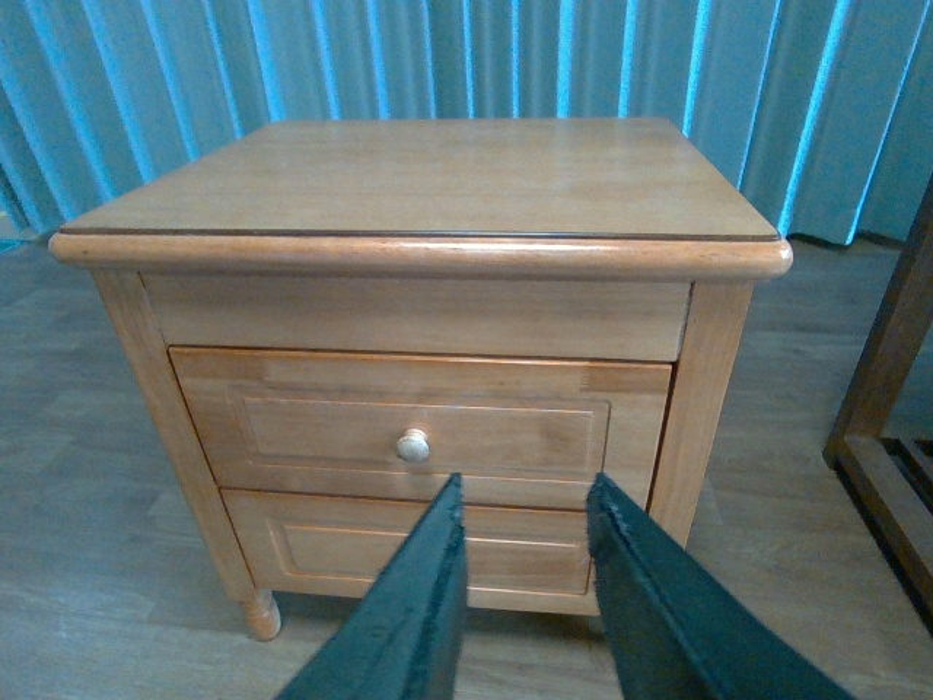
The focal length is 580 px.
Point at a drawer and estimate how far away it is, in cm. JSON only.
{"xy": [286, 422], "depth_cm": 46.0}
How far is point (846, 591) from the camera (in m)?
0.68
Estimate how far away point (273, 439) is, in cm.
47.3
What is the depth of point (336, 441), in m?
0.47
